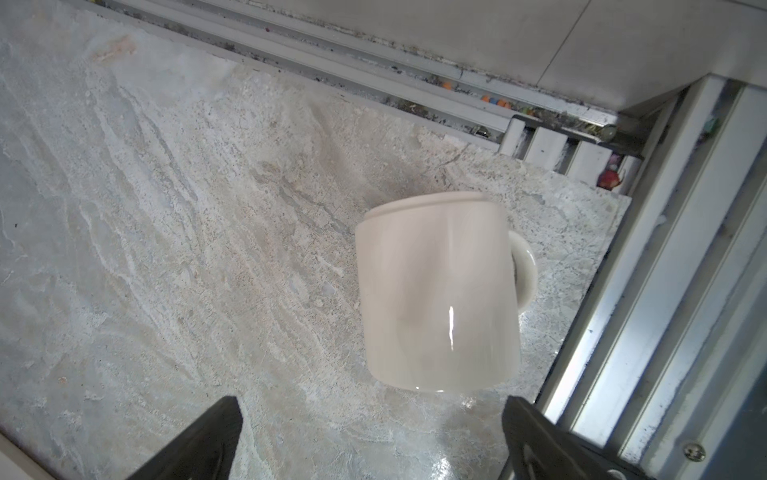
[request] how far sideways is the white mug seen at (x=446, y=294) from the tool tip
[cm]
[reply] From here, 3.4 cm right.
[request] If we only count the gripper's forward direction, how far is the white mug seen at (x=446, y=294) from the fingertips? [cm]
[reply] About 4.3 cm.
